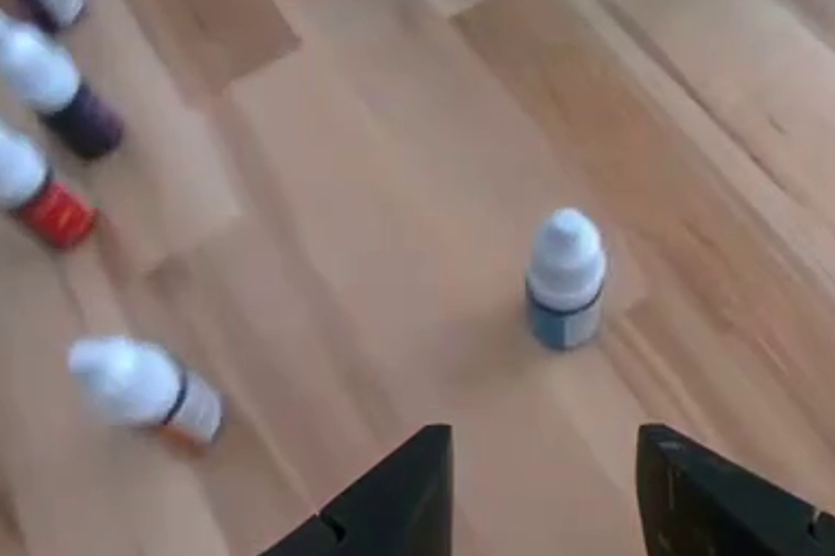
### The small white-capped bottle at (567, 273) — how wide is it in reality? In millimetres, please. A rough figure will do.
16

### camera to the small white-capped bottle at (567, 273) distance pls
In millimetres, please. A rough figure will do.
151

